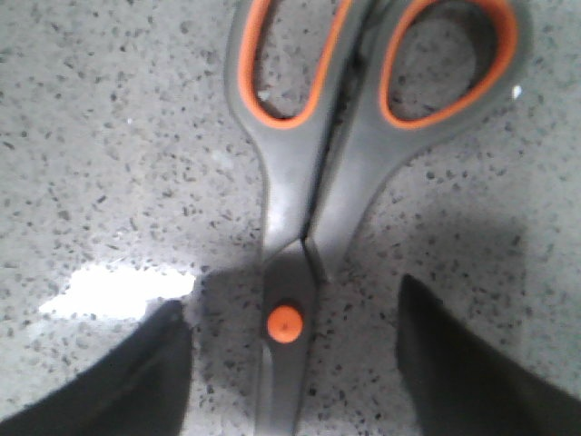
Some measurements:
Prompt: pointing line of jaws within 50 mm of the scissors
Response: Yes

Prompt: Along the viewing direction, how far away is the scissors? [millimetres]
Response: 128 mm

